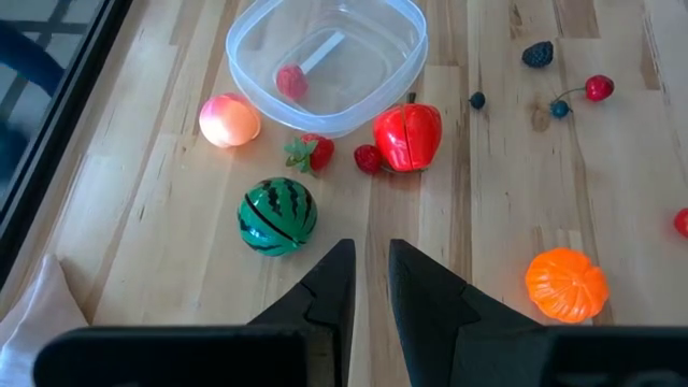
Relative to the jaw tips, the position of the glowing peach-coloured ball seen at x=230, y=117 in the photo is higher.
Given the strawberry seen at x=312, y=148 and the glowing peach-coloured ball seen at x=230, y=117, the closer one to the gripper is the strawberry.
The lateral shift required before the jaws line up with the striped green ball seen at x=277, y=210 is 6.0 centimetres left.
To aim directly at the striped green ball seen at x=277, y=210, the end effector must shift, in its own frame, down.
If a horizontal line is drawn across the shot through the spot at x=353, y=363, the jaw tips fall above it.
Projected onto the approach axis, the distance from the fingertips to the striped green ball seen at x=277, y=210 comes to 13.6 centimetres.
